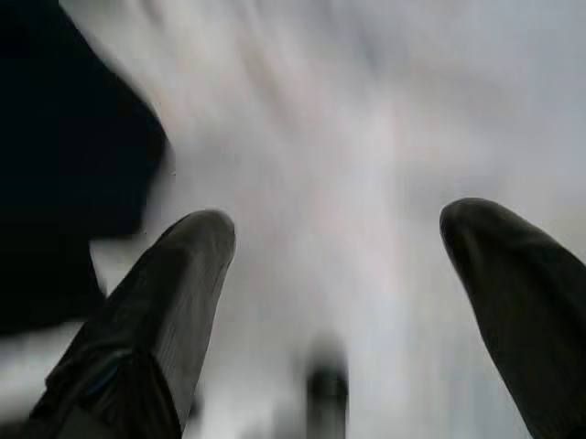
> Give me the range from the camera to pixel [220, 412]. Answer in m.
0.59
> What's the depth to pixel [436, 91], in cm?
74
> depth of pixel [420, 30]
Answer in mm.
741
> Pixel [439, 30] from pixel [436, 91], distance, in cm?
13
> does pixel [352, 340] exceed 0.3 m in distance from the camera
Yes.
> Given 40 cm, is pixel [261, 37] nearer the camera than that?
No.
